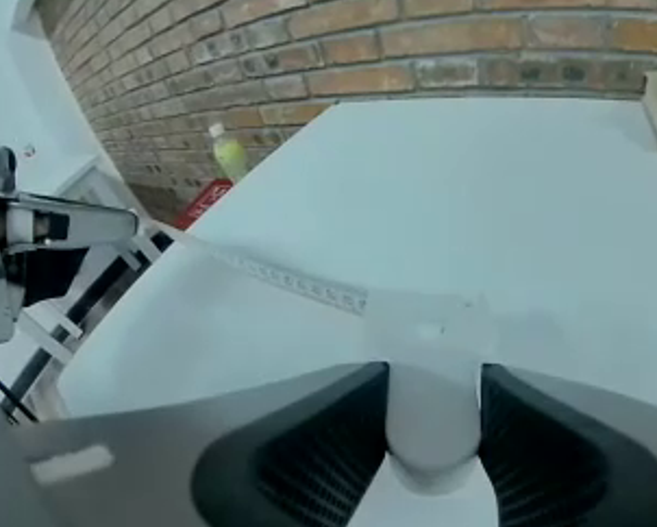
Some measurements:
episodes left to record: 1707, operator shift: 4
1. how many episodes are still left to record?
There are 1707 episodes left to record.
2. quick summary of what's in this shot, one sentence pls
A gripper with black fingers holds a white object at a white table while a marked strip stretches from it toward another robot arm on the left, with a brick wall behind.
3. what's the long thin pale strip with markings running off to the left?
It looks like a measuring tape.
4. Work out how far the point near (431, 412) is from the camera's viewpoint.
about 0.107 m
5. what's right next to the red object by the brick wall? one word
Bottle
